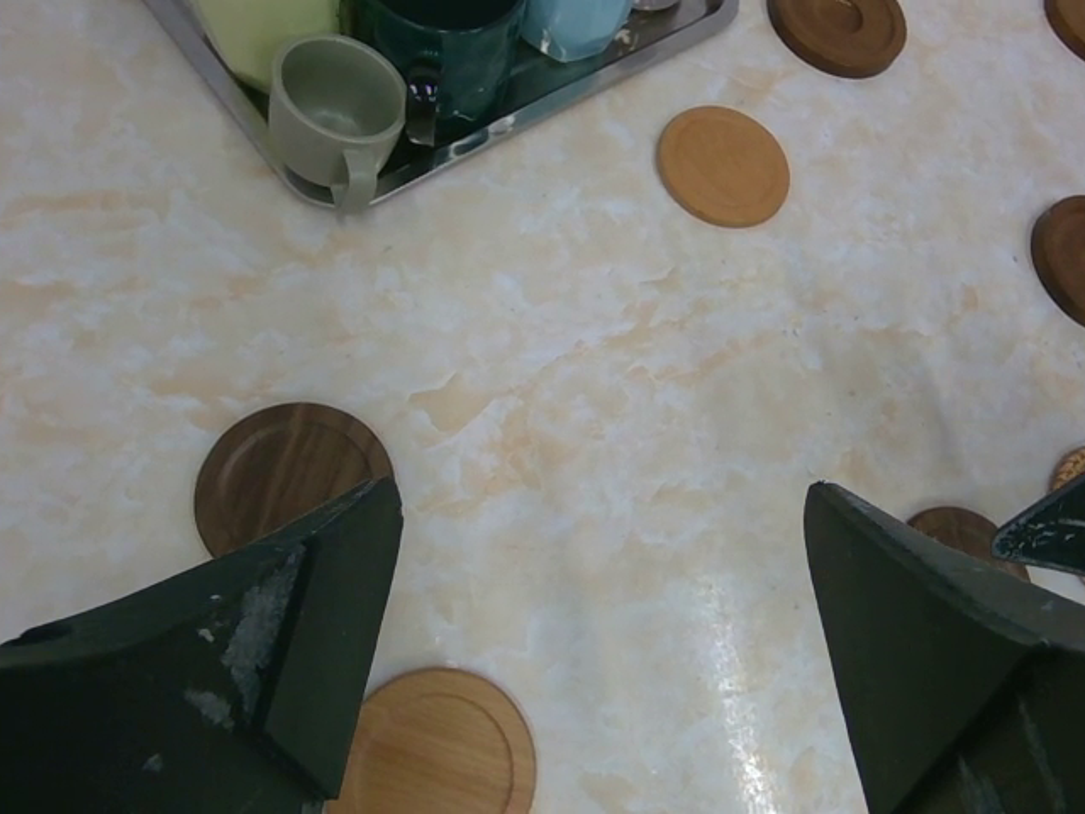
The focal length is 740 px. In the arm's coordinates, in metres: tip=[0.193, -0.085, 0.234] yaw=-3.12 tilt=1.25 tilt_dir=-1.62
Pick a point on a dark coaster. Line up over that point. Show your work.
Dark coaster: pixel (297, 453)
Going straight down, the gripper lands at: (495, 614)
Gap right in the image ≈ -0.100 m
Gap up in the image ≈ 0.071 m
Image right, in the arm's axes = (cos(yaw), sin(yaw)) = (cos(-3.12), sin(-3.12)) = (-1.000, -0.022)
Image up, in the arm's axes = (-sin(yaw), cos(yaw)) = (0.022, -1.000)
Move = gap right × image right + gap up × image up = -0.100 × (-1.000, -0.022) + 0.071 × (0.022, -1.000) = (0.102, -0.069) m
Goal = tip + move = (0.193, -0.085) + (0.102, -0.069) = (0.295, -0.154) m
Length of the move = √(0.102² + (-0.069)²) = 0.123 m
Lined up before the move (within 0.02 m)? 0.123 ≥ 0.02, so no
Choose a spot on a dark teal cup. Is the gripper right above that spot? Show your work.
Dark teal cup: pixel (448, 41)
Going straight down, the gripper lands at: (495, 614)
Gap right in the image ≈ -0.047 m
Gap up in the image ≈ 0.265 m
Image right, in the arm's axes = (cos(yaw), sin(yaw)) = (cos(-3.12), sin(-3.12)) = (-1.000, -0.022)
Image up, in the arm's axes = (-sin(yaw), cos(yaw)) = (0.022, -1.000)
Move = gap right × image right + gap up × image up = -0.047 × (-1.000, -0.022) + 0.265 × (0.022, -1.000) = (0.053, -0.264) m
Goal = tip + move = (0.193, -0.085) + (0.053, -0.264) = (0.246, -0.349) m
Length of the move = √(0.053² + (-0.264)²) = 0.269 m
Lined up (within 0.02 m)? 0.269 ≥ 0.02, so no
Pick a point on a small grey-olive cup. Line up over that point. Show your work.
Small grey-olive cup: pixel (338, 89)
Going straight down, the gripper lands at: (495, 614)
Gap right in the image ≈ -0.103 m
Gap up in the image ≈ 0.262 m
Image right, in the arm's axes = (cos(yaw), sin(yaw)) = (cos(-3.12), sin(-3.12)) = (-1.000, -0.022)
Image up, in the arm's axes = (-sin(yaw), cos(yaw)) = (0.022, -1.000)
Move = gap right × image right + gap up × image up = -0.103 × (-1.000, -0.022) + 0.262 × (0.022, -1.000) = (0.109, -0.260) m
Goal = tip + move = (0.193, -0.085) + (0.109, -0.260) = (0.302, -0.345) m
Length of the move = √(0.109² + (-0.260)²) = 0.282 m
Lined up before the move (within 0.02 m)? 0.282 ≥ 0.02, so no
